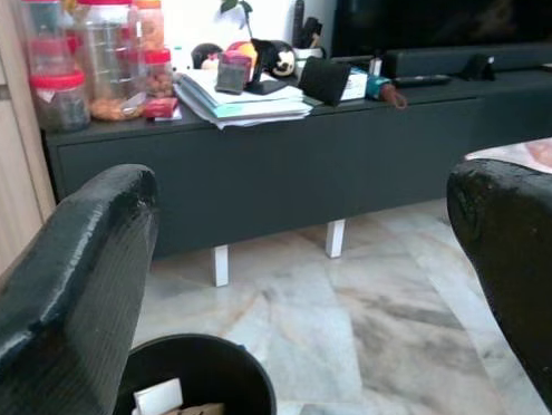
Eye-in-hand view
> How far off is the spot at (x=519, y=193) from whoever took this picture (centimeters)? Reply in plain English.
Seen from the camera, the spot at (x=519, y=193) lies at a depth of 8.1 cm.
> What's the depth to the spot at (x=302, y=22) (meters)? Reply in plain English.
From where the picture was taken, the spot at (x=302, y=22) is about 1.376 m away.
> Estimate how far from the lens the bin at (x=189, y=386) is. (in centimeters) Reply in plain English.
From where the picture was taken, the bin at (x=189, y=386) is about 84.5 cm away.
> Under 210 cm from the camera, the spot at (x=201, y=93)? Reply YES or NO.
YES
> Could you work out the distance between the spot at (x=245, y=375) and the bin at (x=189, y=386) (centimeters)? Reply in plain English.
The real-world distance between the spot at (x=245, y=375) and the bin at (x=189, y=386) is approximately 13.8 cm.
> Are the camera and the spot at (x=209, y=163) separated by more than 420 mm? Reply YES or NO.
YES
